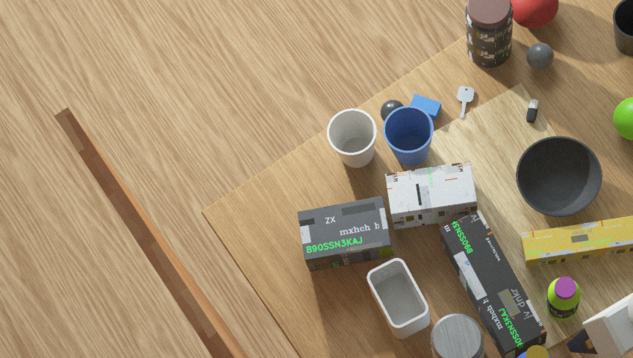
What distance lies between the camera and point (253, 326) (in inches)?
107.95

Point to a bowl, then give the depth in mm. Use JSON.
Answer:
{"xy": [558, 176], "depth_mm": 2131}

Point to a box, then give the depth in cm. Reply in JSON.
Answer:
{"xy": [492, 286], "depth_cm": 202.0}

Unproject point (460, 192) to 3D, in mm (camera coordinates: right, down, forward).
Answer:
(210, 20, 2066)

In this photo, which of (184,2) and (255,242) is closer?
(255,242)

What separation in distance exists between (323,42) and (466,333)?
1108 mm

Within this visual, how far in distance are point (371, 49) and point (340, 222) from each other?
89.2 centimetres

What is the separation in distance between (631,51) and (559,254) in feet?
1.157

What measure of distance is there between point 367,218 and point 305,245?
0.327 ft

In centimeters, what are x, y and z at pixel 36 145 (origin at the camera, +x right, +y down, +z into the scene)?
(-58.0, -7.0, 292.8)

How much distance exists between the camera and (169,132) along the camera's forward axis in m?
2.903

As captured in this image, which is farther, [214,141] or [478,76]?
[214,141]

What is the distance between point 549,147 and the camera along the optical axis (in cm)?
212.3

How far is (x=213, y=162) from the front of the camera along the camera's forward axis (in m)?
2.869

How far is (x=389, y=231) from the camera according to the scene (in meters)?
2.125

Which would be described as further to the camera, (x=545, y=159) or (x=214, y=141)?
(x=214, y=141)

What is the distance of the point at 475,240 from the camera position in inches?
80.55

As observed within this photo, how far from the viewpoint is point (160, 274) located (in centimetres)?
162.6

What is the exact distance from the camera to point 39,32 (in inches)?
118.78
